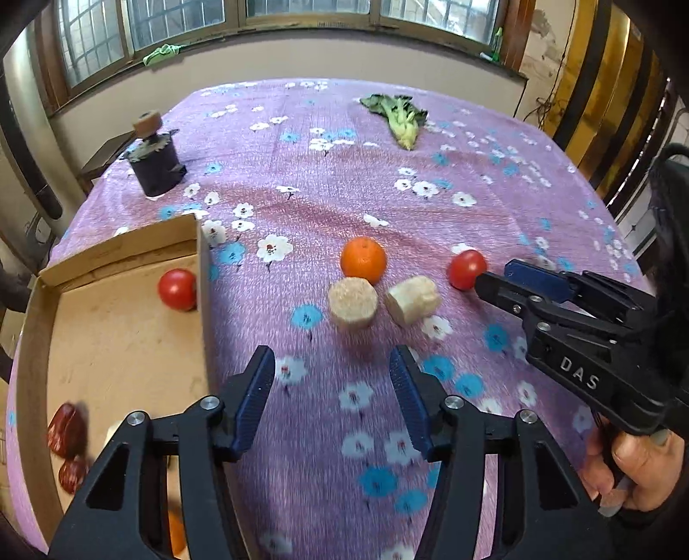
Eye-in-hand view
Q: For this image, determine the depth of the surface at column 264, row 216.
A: 21.8cm
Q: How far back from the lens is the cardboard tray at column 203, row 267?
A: 16.0cm
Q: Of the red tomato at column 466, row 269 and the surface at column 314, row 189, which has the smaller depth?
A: the red tomato at column 466, row 269
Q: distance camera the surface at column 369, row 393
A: 15.0cm
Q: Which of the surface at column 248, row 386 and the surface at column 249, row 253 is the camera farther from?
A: the surface at column 249, row 253
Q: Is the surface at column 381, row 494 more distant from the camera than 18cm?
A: nope
